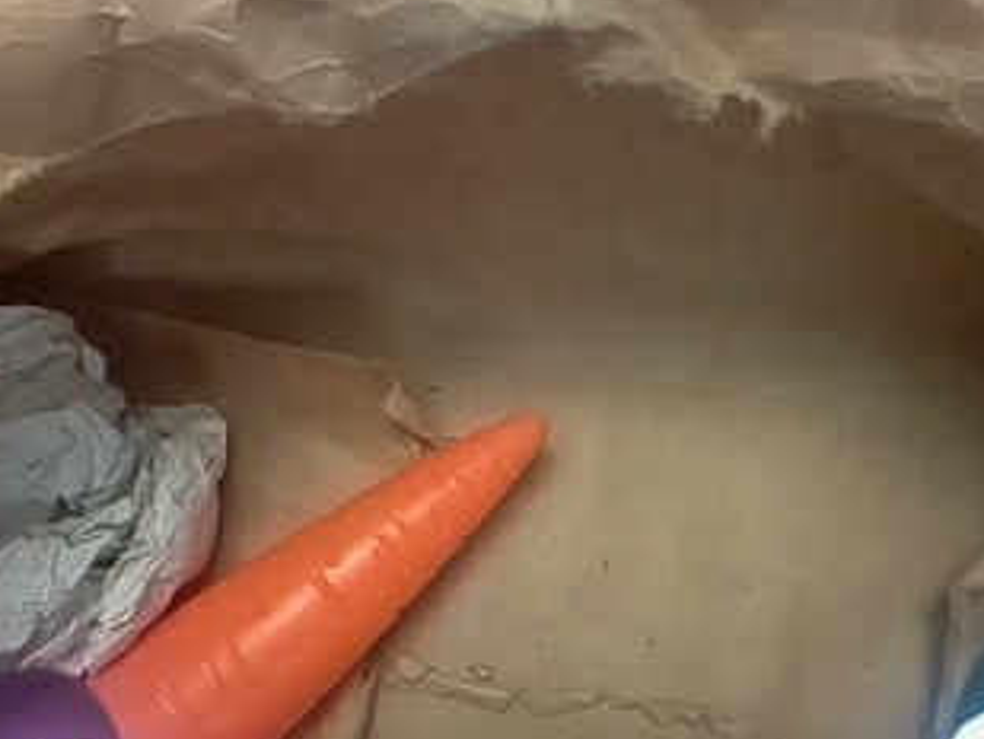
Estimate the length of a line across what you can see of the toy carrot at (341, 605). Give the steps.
True size ≈ 2.4 cm
Opposite edges: (289, 539), (374, 646)
Apparent size = sqrt((374 - 289)^2 + (646 - 539)^2) = 137 px
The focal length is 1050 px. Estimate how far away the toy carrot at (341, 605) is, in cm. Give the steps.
Depth = focal length * true size / apparent size = 1050 * 2.4 / 137 = 18.4 cm
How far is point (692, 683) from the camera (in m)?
0.189
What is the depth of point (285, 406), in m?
0.202
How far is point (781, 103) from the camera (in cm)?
10.7
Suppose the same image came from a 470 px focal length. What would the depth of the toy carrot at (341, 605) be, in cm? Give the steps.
Depth = focal length * true size / apparent size = 470 * 2.4 / 137 = 8.2 cm
